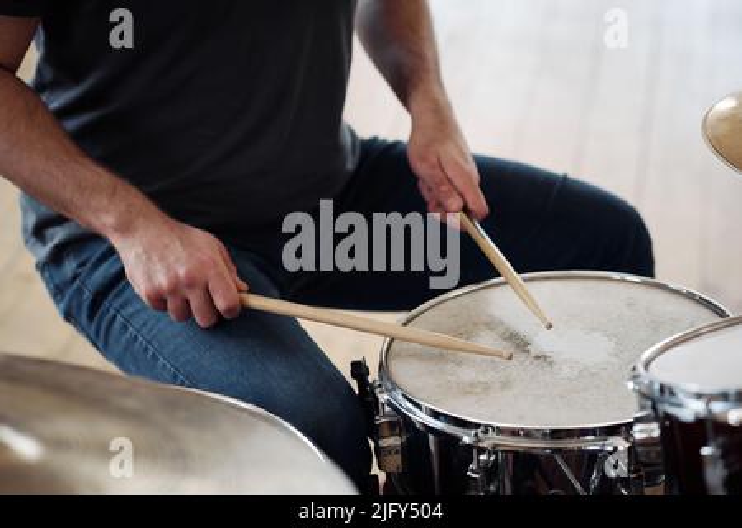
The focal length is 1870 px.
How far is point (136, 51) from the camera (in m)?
1.964
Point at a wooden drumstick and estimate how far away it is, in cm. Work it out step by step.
Location: (366, 324)
Edges: (241, 297), (511, 357)
Apparent size = sqrt((511 - 241)**2 + (357 - 297)**2) = 277 px
Physical size ~ 27.0 cm
Depth = focal length * physical size / apparent size = 1870 * 27.0 / 277 = 182.3 cm
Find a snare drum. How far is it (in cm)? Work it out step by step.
Location: (530, 391)
Edges: (378, 447), (724, 312)
Apparent size = sqrt((724 - 378)**2 + (447 - 312)**2) = 371 px
Physical size ~ 35.9 cm
Depth = focal length * physical size / apparent size = 1870 * 35.9 / 371 = 181.0 cm
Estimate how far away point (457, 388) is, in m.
1.804
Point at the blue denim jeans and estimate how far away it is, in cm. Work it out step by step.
Location: (287, 347)
Edges: (104, 352), (633, 213)
Apparent size = sqrt((633 - 104)**2 + (352 - 213)**2) = 547 px
Physical size ~ 58.2 cm
Depth = focal length * physical size / apparent size = 1870 * 58.2 / 547 = 199.0 cm
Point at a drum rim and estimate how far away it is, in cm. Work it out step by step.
Location: (528, 429)
Edges: (389, 396), (719, 304)
Apparent size = sqrt((719 - 389)**2 + (396 - 304)**2) = 343 px
Physical size ~ 33.2 cm
Depth = focal length * physical size / apparent size = 1870 * 33.2 / 343 = 181.0 cm
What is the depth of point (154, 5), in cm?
196.2
